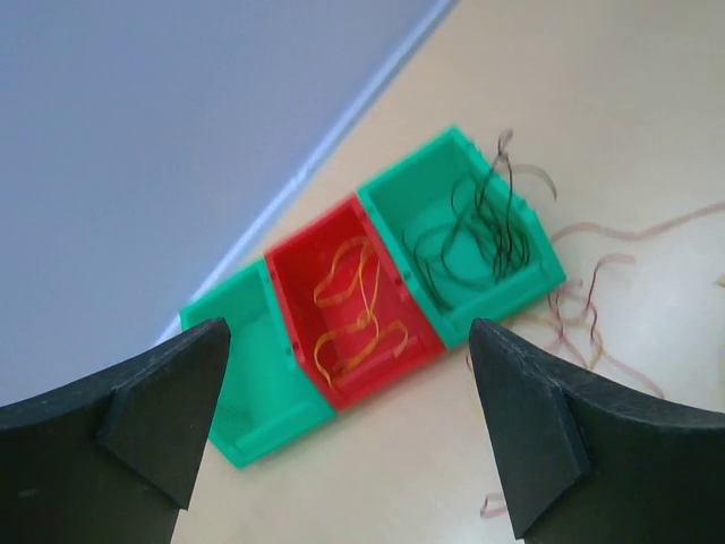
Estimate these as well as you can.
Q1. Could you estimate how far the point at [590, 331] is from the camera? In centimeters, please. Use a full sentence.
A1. The z-distance from the camera to the point at [590, 331] is 37.9 centimetres.

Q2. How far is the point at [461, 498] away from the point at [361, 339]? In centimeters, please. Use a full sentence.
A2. The straight-line distance between the point at [461, 498] and the point at [361, 339] is 17.5 centimetres.

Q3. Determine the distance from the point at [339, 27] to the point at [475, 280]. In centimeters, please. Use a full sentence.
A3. Taking depth into account, the point at [339, 27] and the point at [475, 280] are 38.3 centimetres apart.

